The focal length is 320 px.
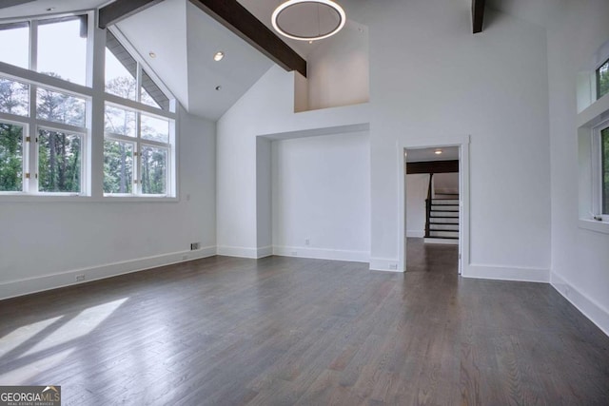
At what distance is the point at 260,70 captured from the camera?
6.53m

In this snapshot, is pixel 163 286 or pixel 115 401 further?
pixel 163 286

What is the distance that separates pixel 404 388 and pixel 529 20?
5266 millimetres

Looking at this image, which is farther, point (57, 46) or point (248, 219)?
point (248, 219)

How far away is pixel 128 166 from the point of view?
5.60 metres

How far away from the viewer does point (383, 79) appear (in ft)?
18.0

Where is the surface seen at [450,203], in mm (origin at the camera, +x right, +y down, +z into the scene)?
(4588, 0, 10109)

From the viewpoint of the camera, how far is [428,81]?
5.20m

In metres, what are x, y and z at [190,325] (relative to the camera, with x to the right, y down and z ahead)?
(-1.10, 1.19, 3.12)

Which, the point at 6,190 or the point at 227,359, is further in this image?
the point at 6,190

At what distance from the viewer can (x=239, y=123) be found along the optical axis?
696 centimetres

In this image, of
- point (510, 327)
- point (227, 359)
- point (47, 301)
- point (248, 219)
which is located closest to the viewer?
point (227, 359)

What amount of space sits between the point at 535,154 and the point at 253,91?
5.16 metres

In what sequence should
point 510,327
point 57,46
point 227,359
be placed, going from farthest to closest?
point 57,46 > point 510,327 > point 227,359

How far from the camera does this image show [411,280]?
4812 mm

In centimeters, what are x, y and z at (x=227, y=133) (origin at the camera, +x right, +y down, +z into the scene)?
(-169, -154, 712)

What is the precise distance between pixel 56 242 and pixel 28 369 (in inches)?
106

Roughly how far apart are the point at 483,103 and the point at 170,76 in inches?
209

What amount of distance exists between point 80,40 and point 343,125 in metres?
4.31

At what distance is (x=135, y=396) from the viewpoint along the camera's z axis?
198cm

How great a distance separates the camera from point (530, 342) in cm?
272

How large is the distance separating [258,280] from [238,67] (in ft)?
13.0

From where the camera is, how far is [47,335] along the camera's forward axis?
9.48 feet
